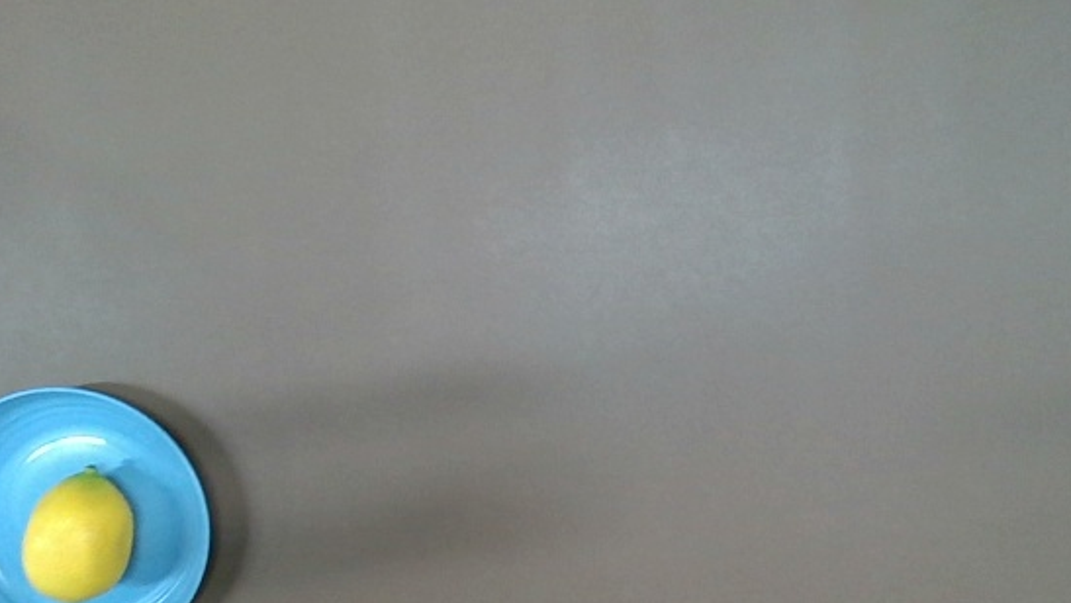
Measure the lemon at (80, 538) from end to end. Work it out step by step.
Physical size: about 8.3 cm
Edges: (55, 598), (106, 479)
Size in pixels = sqrt((106 - 55)^2 + (598 - 479)^2) = 129 px
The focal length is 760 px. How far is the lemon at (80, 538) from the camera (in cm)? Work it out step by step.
Depth = focal length * physical size / size in pixels = 760 * 8.3 / 129 = 48.9 cm
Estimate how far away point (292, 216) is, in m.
0.524
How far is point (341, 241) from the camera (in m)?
0.526
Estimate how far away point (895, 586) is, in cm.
55.7
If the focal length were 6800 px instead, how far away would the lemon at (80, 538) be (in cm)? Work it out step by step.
Depth = focal length * physical size / size in pixels = 6800 * 8.3 / 129 = 437.5 cm
